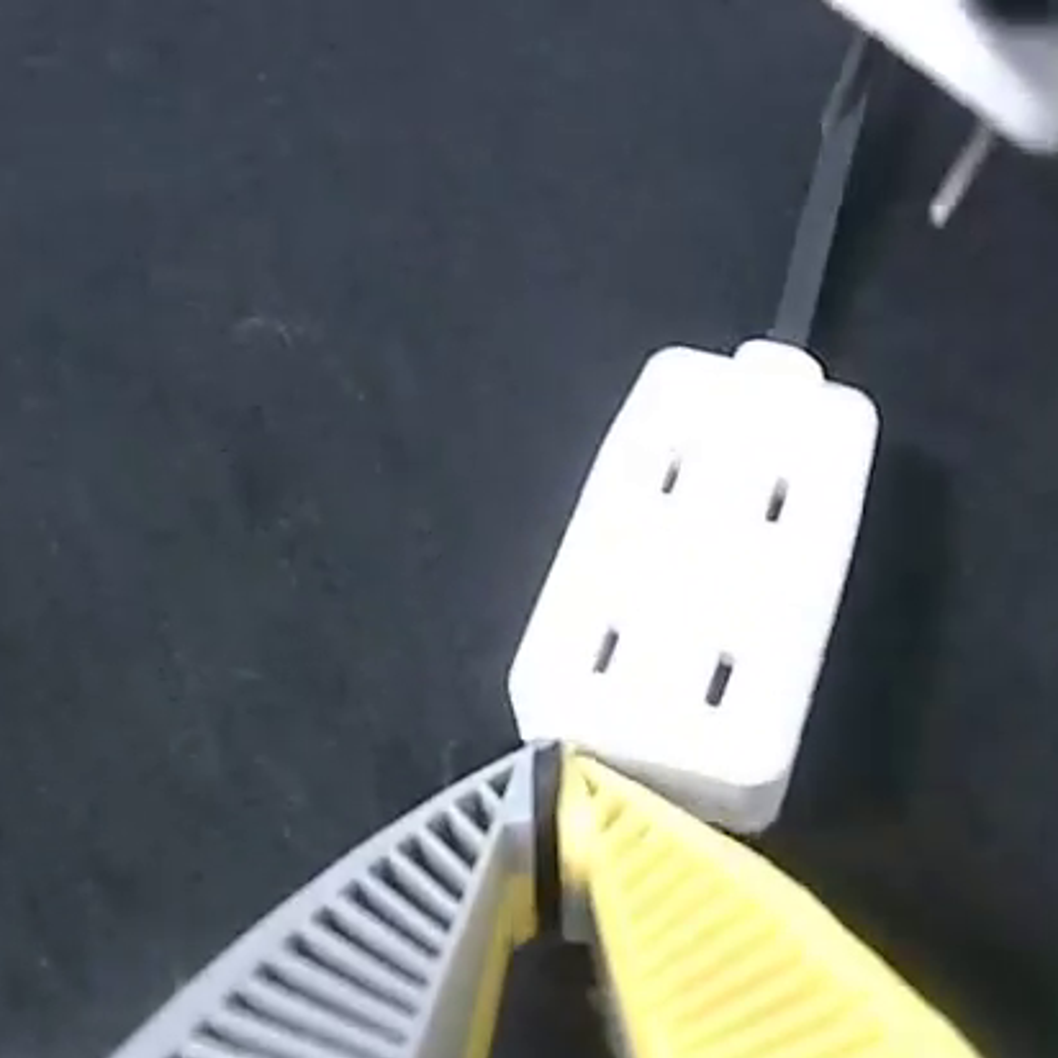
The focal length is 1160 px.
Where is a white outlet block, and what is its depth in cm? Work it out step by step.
Position in the image: (702, 579)
Opposite edges: (570, 517), (836, 614)
Span in pixels = √((836 - 570)² + (614 - 517)²) = 283 px
Physical span ≈ 3.3 cm
Depth = focal length · physical span / span in pixels = 1160 · 3.3 / 283 = 13.5 cm
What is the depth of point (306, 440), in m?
0.164
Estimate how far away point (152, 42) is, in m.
0.198
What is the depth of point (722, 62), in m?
0.193
